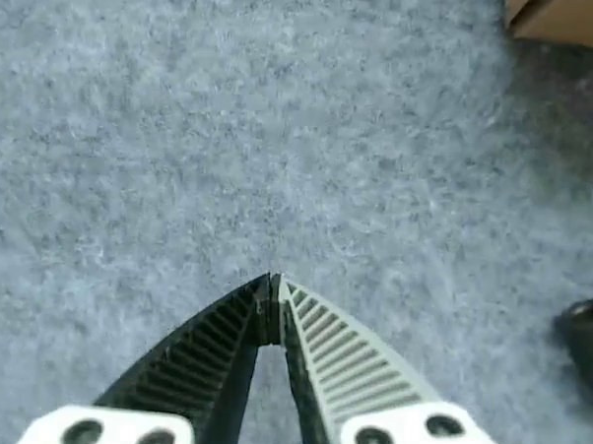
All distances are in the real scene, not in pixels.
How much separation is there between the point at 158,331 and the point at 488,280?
0.098 m

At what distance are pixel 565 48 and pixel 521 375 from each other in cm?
9.5

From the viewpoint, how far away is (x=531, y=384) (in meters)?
0.131

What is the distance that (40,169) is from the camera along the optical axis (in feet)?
0.436

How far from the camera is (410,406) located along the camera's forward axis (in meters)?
0.077

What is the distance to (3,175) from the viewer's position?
13.3cm

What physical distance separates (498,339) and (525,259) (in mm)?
24

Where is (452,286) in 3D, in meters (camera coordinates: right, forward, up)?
(0.045, 0.131, -0.019)

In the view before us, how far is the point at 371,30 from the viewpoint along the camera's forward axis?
13.1 centimetres

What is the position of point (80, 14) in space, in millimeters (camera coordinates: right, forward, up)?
(-65, 133, 63)

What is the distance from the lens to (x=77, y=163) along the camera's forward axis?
13.3 cm

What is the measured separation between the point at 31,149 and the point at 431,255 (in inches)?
4.85

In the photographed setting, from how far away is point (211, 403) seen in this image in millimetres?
82

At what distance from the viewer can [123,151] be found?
13.3 centimetres

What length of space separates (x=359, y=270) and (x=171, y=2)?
3.84 inches

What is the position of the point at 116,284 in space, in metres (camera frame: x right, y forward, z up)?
(-0.054, 0.134, -0.019)

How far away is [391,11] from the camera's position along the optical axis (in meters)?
0.131
